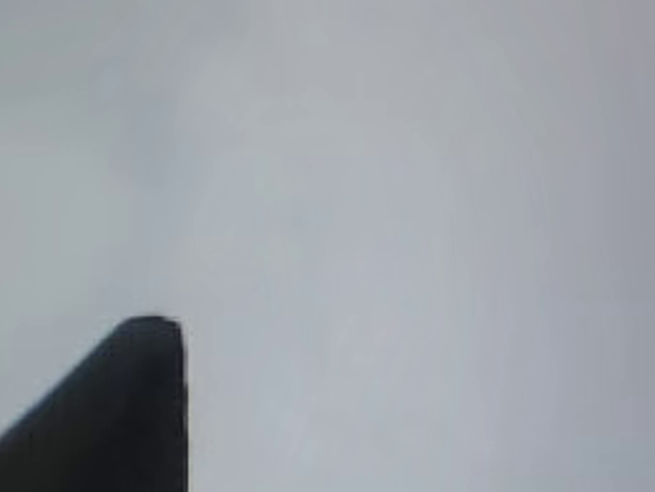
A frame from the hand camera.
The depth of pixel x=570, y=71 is 31.6 cm.
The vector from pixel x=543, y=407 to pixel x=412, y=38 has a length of 10.3 cm.
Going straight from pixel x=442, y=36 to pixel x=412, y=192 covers 4.2 cm.
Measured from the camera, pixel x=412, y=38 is 32.4 cm away.
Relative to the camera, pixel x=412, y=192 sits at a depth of 33.0 cm.
